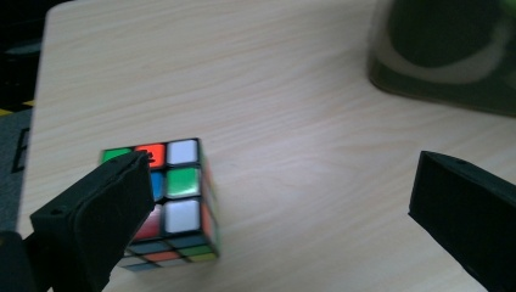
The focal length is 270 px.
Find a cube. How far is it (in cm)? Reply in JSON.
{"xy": [177, 237], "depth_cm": 12.3}
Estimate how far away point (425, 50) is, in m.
0.200
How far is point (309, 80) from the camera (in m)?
0.258
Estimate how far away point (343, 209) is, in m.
0.185
